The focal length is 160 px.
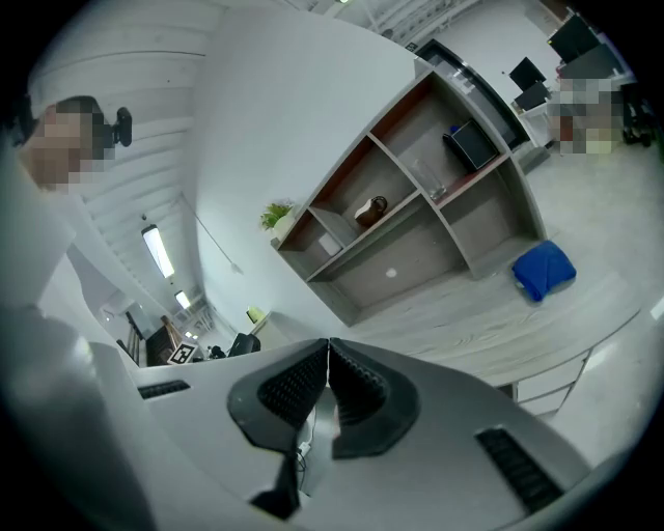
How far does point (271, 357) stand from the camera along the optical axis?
75 millimetres

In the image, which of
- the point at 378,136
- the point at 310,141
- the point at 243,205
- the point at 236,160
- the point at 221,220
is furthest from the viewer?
the point at 221,220

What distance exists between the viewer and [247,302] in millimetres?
1858

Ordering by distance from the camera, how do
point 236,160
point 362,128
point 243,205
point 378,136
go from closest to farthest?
1. point 378,136
2. point 362,128
3. point 236,160
4. point 243,205

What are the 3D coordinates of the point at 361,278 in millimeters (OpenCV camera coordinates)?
(142, 72, 769)

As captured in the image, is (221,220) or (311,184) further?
(221,220)

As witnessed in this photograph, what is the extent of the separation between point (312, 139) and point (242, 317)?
2813 mm

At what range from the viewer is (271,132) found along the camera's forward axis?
58.8 centimetres

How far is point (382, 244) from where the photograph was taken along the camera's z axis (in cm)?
63.3

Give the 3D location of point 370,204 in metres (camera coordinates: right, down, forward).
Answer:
(0.124, -0.195, 0.489)

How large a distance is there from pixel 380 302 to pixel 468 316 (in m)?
0.462

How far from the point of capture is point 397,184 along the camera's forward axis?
490mm

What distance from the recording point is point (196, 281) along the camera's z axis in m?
3.161

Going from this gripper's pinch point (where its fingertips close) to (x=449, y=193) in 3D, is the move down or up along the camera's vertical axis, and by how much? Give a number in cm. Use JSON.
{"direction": "up", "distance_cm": 24.8}

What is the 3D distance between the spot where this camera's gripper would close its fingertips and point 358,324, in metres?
0.709

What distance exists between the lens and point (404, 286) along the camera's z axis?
681 millimetres

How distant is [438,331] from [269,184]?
969 millimetres

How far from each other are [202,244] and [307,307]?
5.743 feet

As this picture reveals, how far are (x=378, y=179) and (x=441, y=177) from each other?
0.216 metres

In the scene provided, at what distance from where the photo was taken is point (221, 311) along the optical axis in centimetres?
332.7

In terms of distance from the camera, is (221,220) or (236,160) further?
(221,220)

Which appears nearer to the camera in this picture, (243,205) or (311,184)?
(311,184)

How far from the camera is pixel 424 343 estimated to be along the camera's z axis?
38.6cm

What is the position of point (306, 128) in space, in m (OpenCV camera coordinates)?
(-0.107, -0.554, 0.517)

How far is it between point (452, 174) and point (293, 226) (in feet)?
1.997

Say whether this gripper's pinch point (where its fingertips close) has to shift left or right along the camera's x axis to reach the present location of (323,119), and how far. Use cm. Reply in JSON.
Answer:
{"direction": "left", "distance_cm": 3.0}

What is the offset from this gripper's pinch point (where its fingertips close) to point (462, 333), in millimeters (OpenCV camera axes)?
(338, 125, 210)
